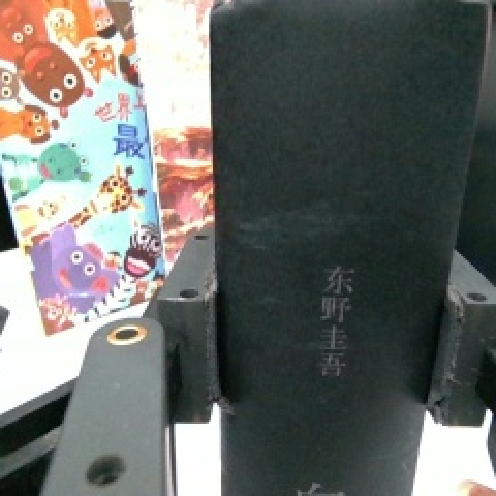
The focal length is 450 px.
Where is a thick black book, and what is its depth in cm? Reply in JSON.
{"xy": [348, 75], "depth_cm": 6.6}
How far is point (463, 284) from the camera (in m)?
0.08
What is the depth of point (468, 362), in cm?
7.8
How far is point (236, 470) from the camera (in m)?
0.09
